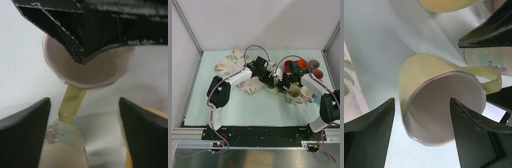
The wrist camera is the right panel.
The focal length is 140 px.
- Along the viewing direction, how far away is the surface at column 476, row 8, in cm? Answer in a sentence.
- Along the camera's viewing axis, the surface at column 476, row 8 is 25.8 centimeters out.
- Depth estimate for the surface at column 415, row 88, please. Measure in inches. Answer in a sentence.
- In camera coordinates, the surface at column 415, row 88 has a depth of 5.0 inches.
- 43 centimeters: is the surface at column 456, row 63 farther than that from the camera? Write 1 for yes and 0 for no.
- 0
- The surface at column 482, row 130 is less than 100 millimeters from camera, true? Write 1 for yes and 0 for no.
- 1
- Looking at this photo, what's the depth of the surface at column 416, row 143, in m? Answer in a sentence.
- In this image, the depth of the surface at column 416, row 143 is roughly 0.256 meters.
